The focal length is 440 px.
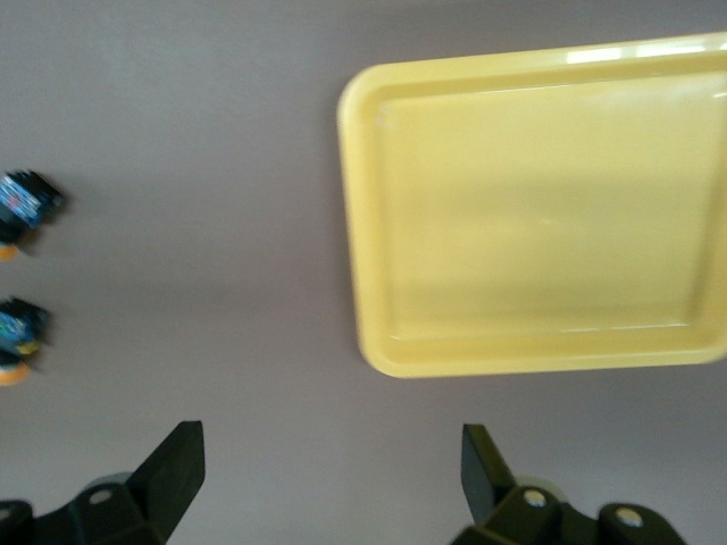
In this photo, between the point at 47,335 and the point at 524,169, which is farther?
the point at 47,335

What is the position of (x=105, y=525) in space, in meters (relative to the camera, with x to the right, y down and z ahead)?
(-0.058, 0.055, 0.096)

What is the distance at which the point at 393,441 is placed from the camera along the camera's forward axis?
461 mm

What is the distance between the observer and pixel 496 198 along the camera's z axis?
371 mm

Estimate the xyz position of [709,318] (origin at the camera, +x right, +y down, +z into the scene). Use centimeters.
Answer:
(30.6, 4.0, 38.9)

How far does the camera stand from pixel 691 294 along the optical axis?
1.286 feet

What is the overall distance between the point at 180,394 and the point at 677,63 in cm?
52.4

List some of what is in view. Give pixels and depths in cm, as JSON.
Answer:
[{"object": "yellow tray", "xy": [534, 203], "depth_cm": 37.1}]

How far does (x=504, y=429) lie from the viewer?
0.448m

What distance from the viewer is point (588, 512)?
18.82 inches

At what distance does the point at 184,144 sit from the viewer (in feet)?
1.212

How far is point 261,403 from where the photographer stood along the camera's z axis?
45.4 cm

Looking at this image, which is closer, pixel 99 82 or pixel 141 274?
pixel 99 82

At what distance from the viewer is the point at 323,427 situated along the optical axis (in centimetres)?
46.0

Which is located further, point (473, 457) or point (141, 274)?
point (141, 274)

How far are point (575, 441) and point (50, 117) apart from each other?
1.887 feet

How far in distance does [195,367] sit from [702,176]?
489 mm

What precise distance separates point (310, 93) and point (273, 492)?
42.0cm
